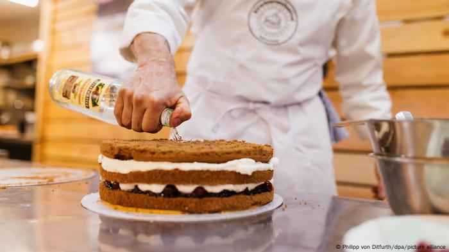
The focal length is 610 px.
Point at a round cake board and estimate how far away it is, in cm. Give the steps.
Location: (110, 212)
Edges: (81, 204), (279, 206)
Size in pixels = sqrt((279 - 81)^2 + (206 - 204)^2) = 198 px
True size ≈ 29.4 cm
Depth = focal length * true size / size in pixels = 610 * 29.4 / 198 = 90.6 cm
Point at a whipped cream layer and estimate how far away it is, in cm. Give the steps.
Location: (186, 166)
Edges: (98, 161), (276, 165)
Size in pixels = sqrt((276 - 98)^2 + (165 - 161)^2) = 178 px
True size ≈ 27.3 cm
Depth = focal length * true size / size in pixels = 610 * 27.3 / 178 = 93.6 cm
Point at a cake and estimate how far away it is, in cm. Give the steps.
Location: (186, 175)
Edges: (100, 173), (272, 176)
Size in pixels = sqrt((272 - 100)^2 + (176 - 173)^2) = 172 px
True size ≈ 26.2 cm
Depth = focal length * true size / size in pixels = 610 * 26.2 / 172 = 92.9 cm
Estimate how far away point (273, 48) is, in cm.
132.5
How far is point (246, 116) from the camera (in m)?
1.333
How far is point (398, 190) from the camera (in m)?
0.852
